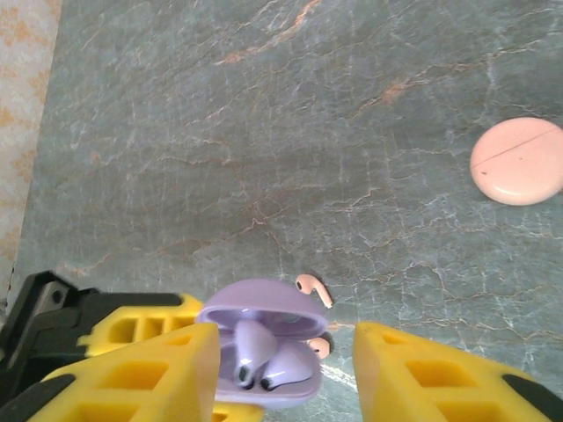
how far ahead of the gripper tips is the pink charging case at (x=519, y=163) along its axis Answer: That'd be 110 mm.
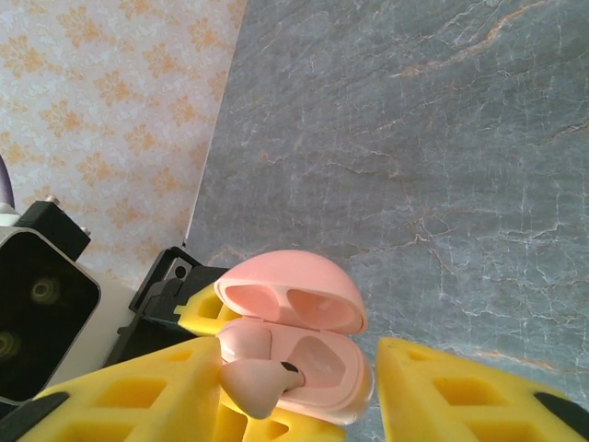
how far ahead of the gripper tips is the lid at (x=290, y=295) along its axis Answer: That'd be 12 mm.
